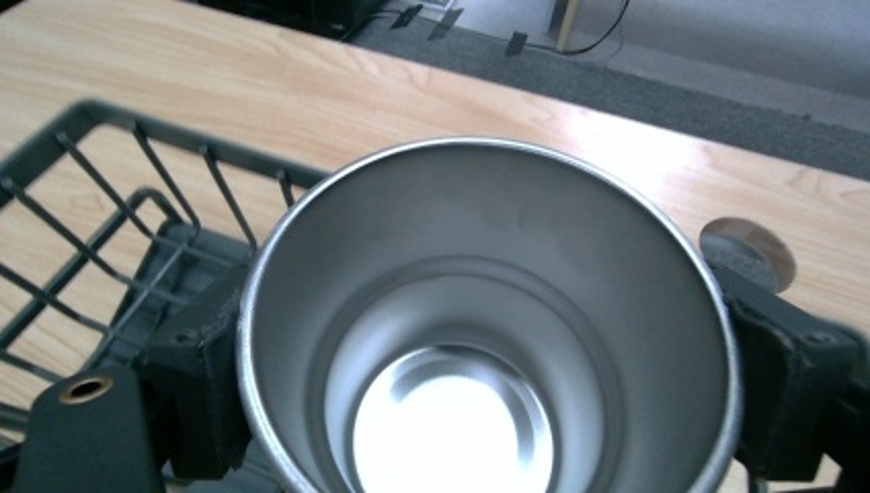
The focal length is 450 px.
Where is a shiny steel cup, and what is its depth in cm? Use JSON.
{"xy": [487, 342], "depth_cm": 11.8}
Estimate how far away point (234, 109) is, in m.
0.29
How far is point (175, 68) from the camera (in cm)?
31.8
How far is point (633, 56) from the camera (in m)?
1.47
